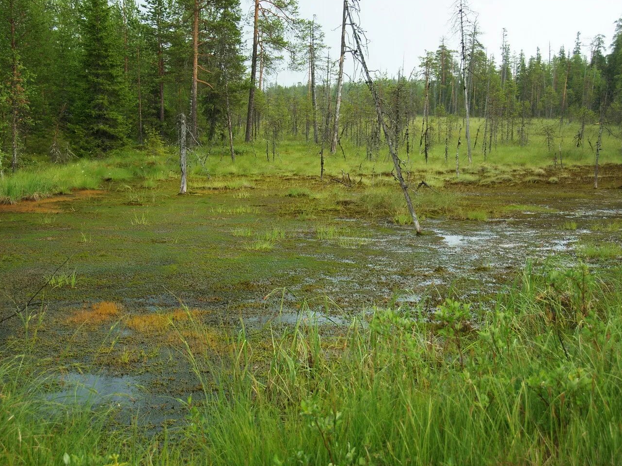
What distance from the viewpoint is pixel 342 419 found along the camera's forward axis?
2229 mm

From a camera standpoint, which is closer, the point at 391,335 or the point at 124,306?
the point at 391,335

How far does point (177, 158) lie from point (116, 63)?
8229 mm

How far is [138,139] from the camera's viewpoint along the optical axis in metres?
34.9

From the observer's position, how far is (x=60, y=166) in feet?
69.9

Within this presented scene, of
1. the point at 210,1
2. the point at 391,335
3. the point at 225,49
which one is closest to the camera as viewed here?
the point at 391,335

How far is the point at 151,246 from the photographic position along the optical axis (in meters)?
8.87

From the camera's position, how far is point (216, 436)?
8.08ft

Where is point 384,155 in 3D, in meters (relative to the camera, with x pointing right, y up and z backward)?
(5.02, 5.30, -33.78)

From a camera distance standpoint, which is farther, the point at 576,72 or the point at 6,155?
the point at 576,72

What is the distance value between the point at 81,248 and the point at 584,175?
24.6 metres

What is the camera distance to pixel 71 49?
37447 millimetres

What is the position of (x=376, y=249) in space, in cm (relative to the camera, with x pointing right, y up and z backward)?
(120, -30, -895)

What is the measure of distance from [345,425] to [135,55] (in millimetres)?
40555

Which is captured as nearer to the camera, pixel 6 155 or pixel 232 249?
pixel 232 249

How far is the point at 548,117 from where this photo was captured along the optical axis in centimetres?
6354

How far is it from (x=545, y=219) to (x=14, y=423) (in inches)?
501

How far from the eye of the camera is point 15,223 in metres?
10.8

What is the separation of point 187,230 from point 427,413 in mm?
8949

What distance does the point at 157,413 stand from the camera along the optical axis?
343 centimetres

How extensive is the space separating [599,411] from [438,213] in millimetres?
11800

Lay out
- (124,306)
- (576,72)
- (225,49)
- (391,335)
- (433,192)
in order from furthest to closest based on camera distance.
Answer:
(576,72), (225,49), (433,192), (124,306), (391,335)

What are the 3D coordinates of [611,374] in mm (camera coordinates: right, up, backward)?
(1414, -669, -2321)
